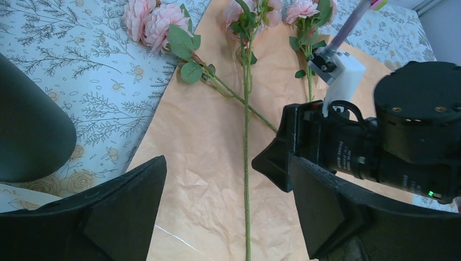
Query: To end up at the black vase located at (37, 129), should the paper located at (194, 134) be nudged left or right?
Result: left
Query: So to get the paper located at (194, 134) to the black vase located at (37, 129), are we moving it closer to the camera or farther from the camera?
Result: closer
